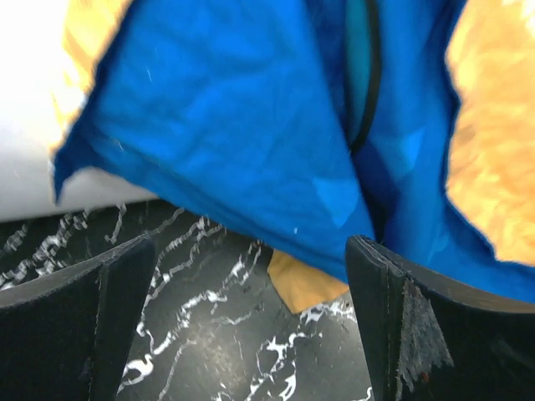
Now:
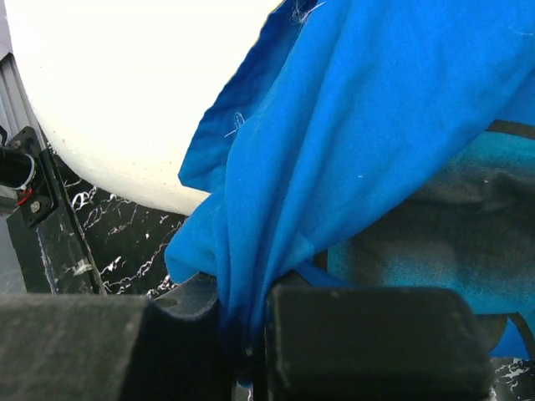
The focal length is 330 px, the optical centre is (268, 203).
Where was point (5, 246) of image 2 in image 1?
out of view
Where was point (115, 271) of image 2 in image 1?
out of view
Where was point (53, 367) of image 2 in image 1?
on the gripper
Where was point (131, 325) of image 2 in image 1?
on the gripper
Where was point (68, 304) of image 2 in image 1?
on the gripper
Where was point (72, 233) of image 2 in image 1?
out of view
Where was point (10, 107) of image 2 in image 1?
out of view
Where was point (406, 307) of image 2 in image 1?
on the gripper
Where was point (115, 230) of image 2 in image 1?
out of view
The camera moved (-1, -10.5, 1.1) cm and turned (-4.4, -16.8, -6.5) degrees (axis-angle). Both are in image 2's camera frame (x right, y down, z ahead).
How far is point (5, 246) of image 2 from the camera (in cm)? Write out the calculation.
Match in image 1: out of view, so can't triangulate
Depth by eye ≈ 56.4 cm
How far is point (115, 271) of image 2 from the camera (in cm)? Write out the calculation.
Match in image 1: out of view, so can't triangulate
Depth by eye ≈ 46.7 cm
